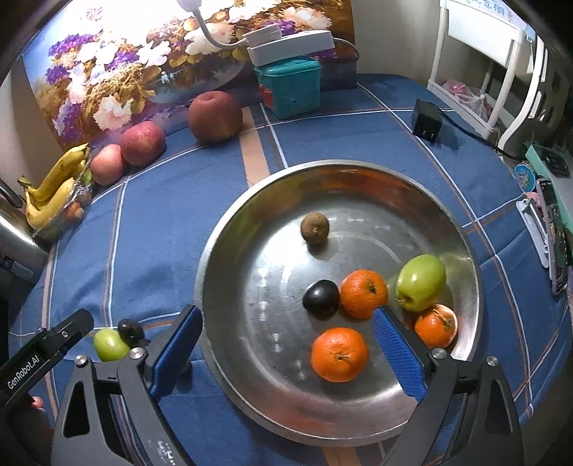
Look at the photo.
If the small brown fruit seen at (x=315, y=227) and the black adapter were packed into a tray keeping their left-to-right order from the photo, which end would the black adapter go in, right or left? right
In the camera's image, would moving the small brown fruit seen at (x=315, y=227) straight to the right head it toward the black adapter? yes
If a banner gradually covered the image from the top down, which of the black adapter or the small brown fruit seen at (x=315, y=227) would be hidden first? the black adapter
Working up from the photo's lower edge, would the black adapter be met later than the small brown fruit seen at (x=315, y=227)? yes
